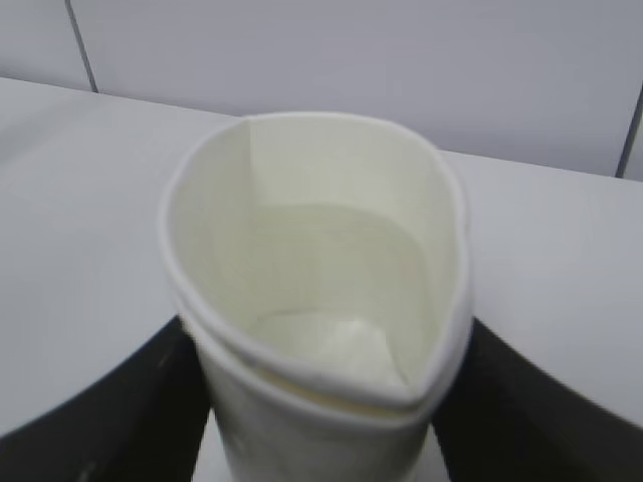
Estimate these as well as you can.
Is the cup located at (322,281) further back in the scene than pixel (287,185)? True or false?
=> True
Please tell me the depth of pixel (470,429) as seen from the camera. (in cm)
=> Maybe 8.9 centimetres.
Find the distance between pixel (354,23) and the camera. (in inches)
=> Roughly 11.6 inches.
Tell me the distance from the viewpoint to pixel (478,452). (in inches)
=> Approximately 3.3 inches.
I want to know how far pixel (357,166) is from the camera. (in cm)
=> 13.0 centimetres or so.
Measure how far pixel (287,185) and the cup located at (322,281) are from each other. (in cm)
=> Looks like 4.1 centimetres.
